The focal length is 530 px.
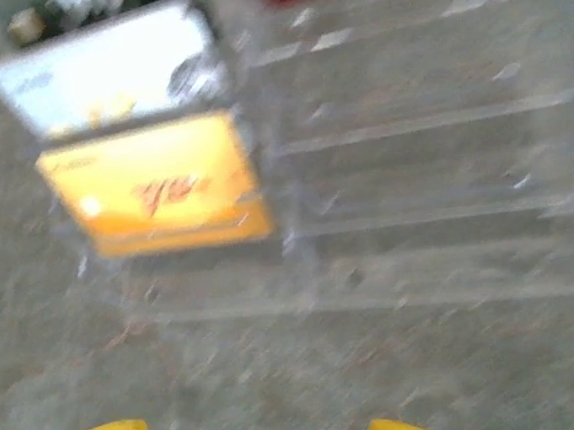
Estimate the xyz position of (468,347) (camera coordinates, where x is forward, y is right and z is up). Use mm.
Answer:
(193, 66, -49)

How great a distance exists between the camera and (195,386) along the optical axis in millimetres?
225

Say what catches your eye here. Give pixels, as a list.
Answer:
- clear acrylic stand [428,198]

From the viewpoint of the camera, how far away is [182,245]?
221 millimetres

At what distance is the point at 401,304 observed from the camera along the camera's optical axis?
0.678 feet

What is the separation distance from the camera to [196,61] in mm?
176

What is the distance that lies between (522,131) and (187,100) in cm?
13.1

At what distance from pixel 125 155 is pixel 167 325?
86 mm

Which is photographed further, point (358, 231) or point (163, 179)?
point (358, 231)

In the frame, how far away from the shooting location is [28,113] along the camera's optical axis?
201 mm

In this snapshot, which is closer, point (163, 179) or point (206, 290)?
point (163, 179)

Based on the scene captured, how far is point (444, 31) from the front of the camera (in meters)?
0.24

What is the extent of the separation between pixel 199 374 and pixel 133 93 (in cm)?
12.1

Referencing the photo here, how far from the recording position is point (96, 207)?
216mm

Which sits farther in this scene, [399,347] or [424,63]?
[424,63]

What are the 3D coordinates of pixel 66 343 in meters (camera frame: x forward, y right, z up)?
(0.258, -0.113, -0.065)

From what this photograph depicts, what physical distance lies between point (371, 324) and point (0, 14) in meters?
0.18

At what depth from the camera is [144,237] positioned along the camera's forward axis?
221mm
